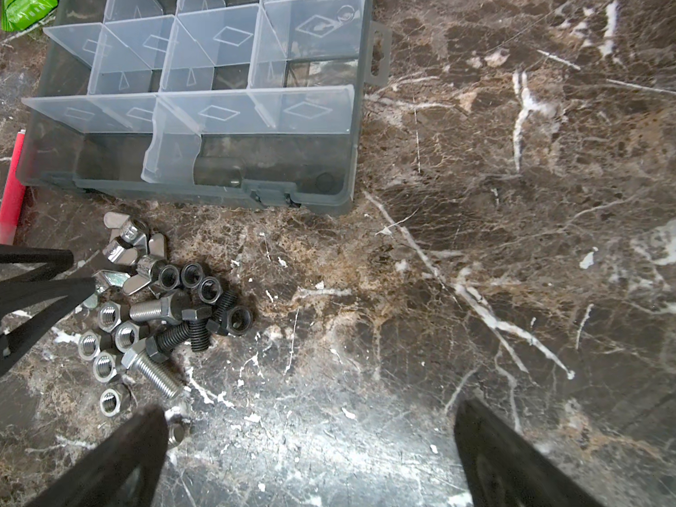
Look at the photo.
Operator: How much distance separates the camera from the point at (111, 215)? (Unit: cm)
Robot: roughly 25.7 cm
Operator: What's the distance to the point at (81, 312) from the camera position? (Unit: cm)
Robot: roughly 27.0 cm
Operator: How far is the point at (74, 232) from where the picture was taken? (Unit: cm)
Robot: roughly 28.4 cm
